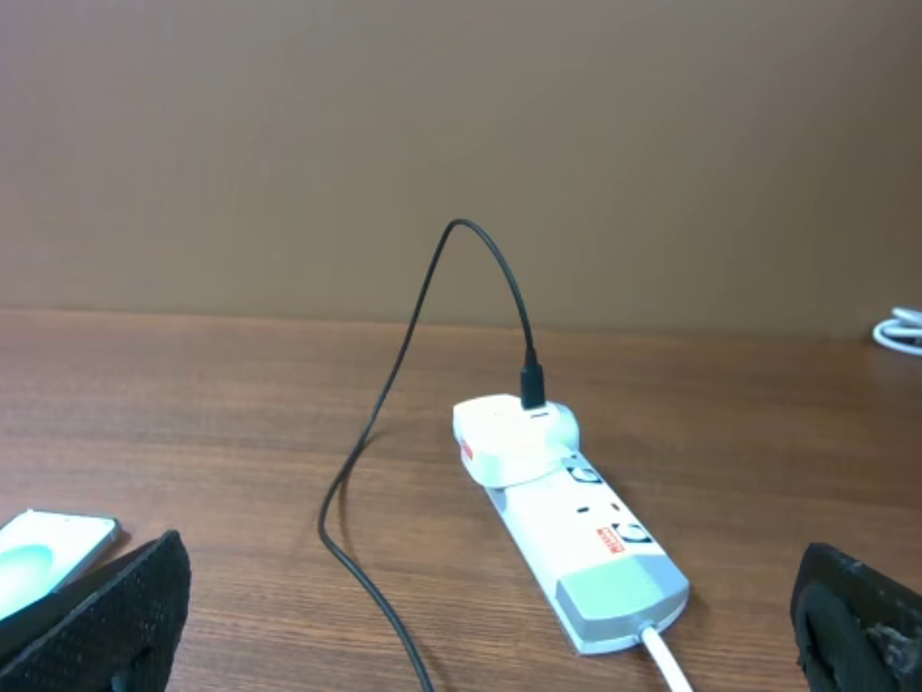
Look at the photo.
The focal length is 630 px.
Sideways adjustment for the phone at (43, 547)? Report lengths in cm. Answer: left: 25.2 cm
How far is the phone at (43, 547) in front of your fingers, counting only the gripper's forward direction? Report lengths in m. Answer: 0.195 m
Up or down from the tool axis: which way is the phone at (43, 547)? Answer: down
